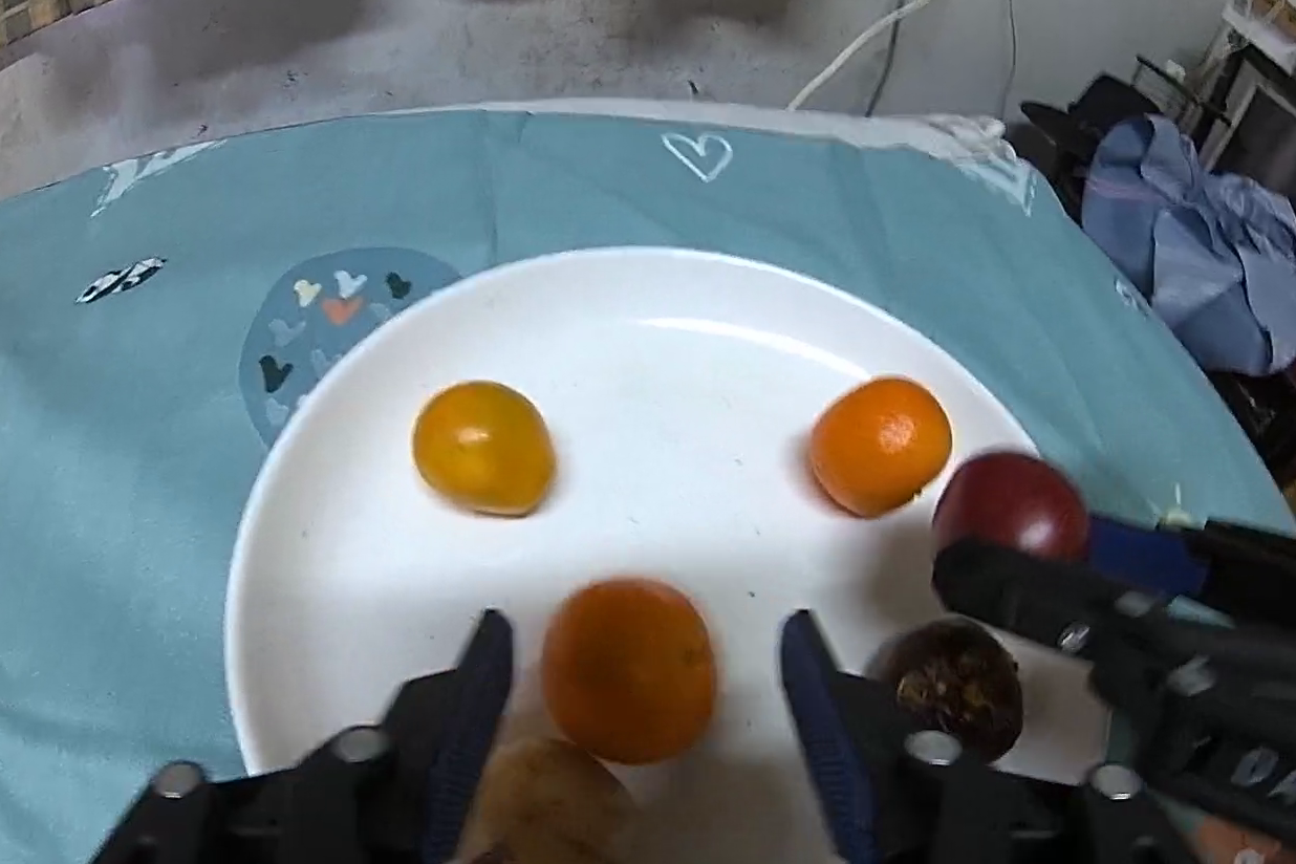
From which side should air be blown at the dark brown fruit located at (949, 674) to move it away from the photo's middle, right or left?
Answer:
Left.
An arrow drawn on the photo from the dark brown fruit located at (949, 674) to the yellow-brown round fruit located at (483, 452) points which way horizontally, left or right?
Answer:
Left.
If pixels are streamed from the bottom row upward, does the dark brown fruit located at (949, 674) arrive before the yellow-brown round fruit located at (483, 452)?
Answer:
Yes.
